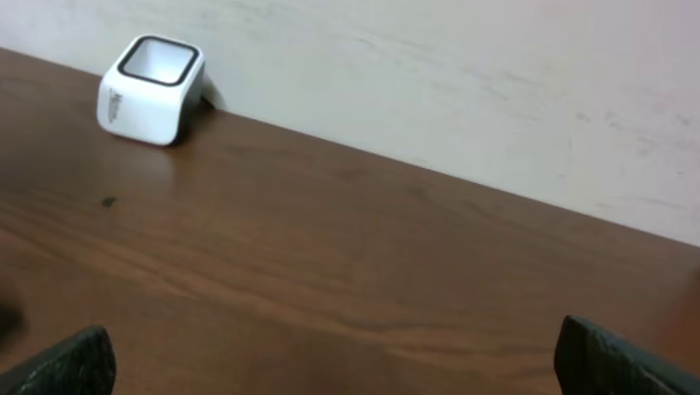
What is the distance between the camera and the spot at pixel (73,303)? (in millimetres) ~275 millimetres
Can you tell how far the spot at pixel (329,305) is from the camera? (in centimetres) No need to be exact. ~34 centimetres
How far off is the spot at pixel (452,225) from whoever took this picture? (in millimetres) ~511 millimetres
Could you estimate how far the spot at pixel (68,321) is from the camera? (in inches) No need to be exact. ~10 inches
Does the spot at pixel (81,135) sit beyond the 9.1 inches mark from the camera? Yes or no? yes
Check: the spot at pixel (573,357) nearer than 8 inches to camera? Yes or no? yes
